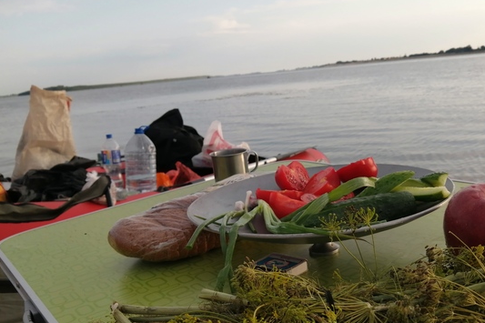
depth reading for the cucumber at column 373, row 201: 66.2 centimetres
